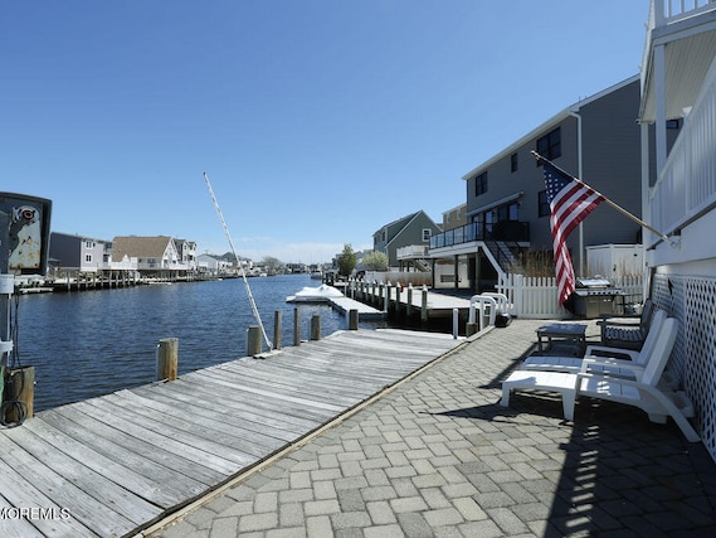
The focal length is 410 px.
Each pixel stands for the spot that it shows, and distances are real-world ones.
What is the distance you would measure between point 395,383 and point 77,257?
239 ft

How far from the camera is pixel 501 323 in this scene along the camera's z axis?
42.9ft

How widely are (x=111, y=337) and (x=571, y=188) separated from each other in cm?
2067

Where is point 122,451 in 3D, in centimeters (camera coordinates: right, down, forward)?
(-243, 188, 412)

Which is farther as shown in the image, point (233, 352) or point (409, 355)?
point (233, 352)

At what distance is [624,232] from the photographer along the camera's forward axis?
66.1ft

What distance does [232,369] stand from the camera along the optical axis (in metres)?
7.47

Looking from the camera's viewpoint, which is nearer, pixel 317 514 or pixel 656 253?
pixel 317 514

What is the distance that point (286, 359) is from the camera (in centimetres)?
847

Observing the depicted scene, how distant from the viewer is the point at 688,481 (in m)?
3.52

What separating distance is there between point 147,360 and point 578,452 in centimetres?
1408

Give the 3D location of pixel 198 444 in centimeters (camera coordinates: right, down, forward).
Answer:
(-174, 190, 437)

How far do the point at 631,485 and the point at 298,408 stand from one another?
3702 millimetres

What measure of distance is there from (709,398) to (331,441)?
154 inches

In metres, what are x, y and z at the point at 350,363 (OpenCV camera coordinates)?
(-0.16, 1.91, 8.26)

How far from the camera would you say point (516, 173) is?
25.4m

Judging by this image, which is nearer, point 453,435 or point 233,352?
point 453,435

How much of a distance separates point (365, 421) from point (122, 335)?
19.2m

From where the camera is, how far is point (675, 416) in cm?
445

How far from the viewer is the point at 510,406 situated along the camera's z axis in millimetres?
5532

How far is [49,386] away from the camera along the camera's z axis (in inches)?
433

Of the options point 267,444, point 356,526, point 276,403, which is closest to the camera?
point 356,526

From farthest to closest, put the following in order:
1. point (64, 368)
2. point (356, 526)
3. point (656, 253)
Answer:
1. point (64, 368)
2. point (656, 253)
3. point (356, 526)
